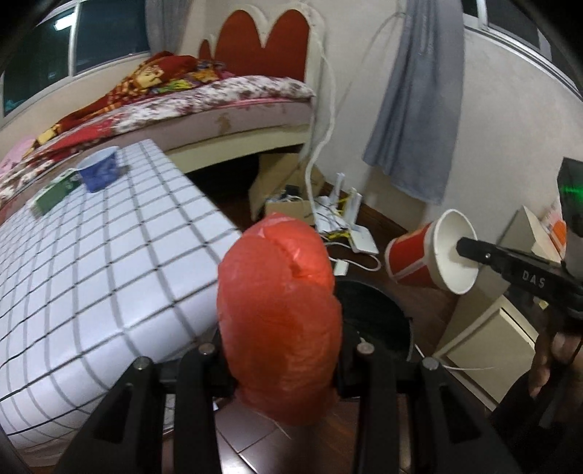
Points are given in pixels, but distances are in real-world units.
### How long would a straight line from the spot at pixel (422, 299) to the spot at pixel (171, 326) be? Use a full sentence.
From the spot at pixel (422, 299) to the spot at pixel (171, 326) it is 78.9 centimetres.

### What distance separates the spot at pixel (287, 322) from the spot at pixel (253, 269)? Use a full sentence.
The real-world distance between the spot at pixel (287, 322) and the spot at pixel (253, 269) is approximately 2.2 centimetres.

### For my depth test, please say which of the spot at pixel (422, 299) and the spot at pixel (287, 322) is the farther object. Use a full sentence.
Comparing how far the spot at pixel (422, 299) and the spot at pixel (287, 322) are from the camera, the farther is the spot at pixel (422, 299).

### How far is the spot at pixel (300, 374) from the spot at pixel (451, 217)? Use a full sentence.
A string stretched from the spot at pixel (300, 374) to the spot at pixel (451, 217) would measure 17.4 centimetres.

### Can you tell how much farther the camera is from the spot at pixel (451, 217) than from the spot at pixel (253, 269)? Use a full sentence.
The distance from the camera to the spot at pixel (451, 217) exceeds that to the spot at pixel (253, 269) by 7.1 centimetres.

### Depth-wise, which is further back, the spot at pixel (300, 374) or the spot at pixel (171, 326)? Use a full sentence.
Comparing how far the spot at pixel (300, 374) and the spot at pixel (171, 326) are from the camera, the farther is the spot at pixel (171, 326).

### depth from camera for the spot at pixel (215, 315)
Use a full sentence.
The range from the camera to the spot at pixel (215, 315) is 16.3 centimetres.

